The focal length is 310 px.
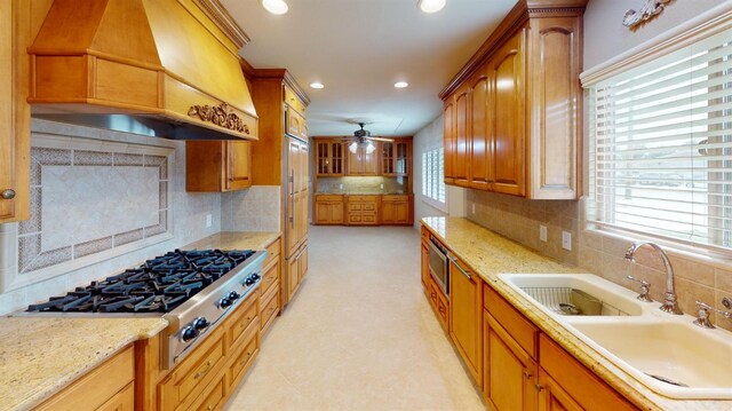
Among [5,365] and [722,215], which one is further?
[722,215]

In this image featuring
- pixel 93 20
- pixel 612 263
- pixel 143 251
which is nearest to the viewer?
pixel 93 20

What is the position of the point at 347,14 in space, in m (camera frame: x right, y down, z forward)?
(-0.13, -1.29, 2.09)

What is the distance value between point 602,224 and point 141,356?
233cm

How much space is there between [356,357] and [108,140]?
2294mm

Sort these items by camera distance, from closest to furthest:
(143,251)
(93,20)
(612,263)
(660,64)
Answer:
(93,20)
(660,64)
(612,263)
(143,251)

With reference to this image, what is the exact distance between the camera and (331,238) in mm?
7266

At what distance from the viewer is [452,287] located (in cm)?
250

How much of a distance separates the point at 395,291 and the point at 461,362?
5.23ft

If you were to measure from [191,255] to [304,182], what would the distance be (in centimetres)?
203

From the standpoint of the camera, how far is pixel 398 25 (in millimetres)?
2232

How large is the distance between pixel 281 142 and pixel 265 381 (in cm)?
211

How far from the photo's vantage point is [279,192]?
3.13m

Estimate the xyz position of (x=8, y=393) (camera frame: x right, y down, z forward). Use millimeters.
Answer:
(-940, 493, 813)

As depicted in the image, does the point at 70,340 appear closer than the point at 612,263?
Yes

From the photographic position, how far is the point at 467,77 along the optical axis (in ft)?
9.72

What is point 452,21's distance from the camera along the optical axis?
2164 mm

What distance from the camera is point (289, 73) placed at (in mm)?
3209

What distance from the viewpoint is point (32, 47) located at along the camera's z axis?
1.12 meters

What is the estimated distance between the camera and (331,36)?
240 centimetres

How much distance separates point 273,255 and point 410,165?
6.43 metres

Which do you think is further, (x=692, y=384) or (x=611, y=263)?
(x=611, y=263)

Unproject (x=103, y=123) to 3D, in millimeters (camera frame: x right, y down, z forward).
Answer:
(-1342, -421, 1580)
